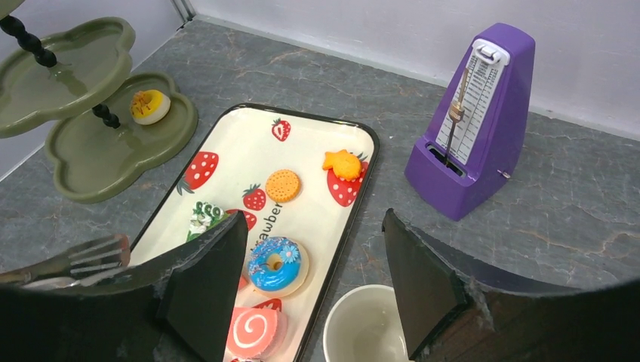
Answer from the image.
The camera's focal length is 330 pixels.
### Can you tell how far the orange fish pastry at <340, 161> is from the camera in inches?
17.1 inches

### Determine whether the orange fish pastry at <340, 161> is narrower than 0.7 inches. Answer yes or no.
no

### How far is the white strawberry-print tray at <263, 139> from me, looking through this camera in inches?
19.8 inches

